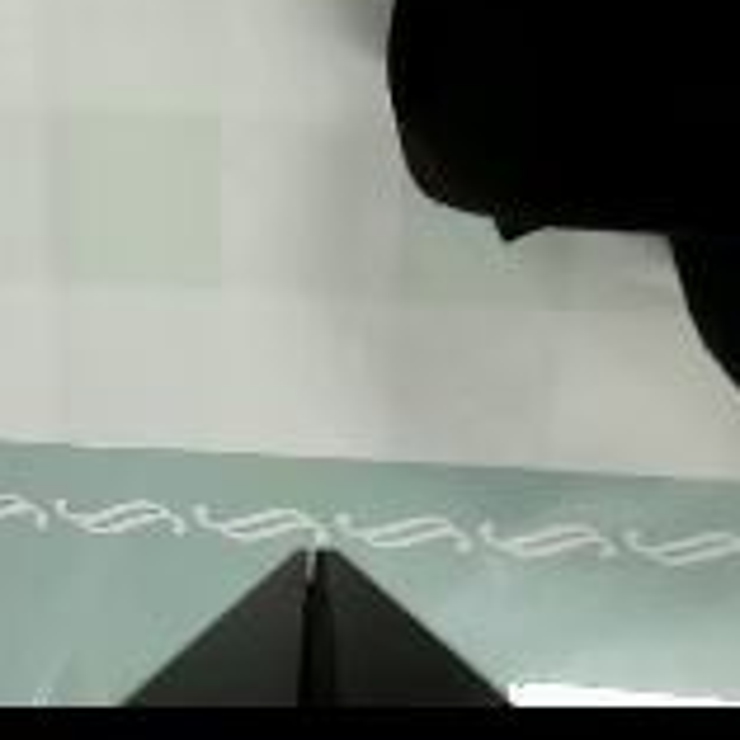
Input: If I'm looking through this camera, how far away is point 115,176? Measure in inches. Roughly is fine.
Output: 10 inches
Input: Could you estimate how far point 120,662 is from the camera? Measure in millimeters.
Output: 302 millimeters
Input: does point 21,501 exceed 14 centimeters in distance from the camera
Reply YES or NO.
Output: YES
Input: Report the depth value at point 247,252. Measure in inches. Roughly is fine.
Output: 10 inches
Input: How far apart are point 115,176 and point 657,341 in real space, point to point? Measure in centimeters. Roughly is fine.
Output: 14 centimeters
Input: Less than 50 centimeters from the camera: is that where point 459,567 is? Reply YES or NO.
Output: YES
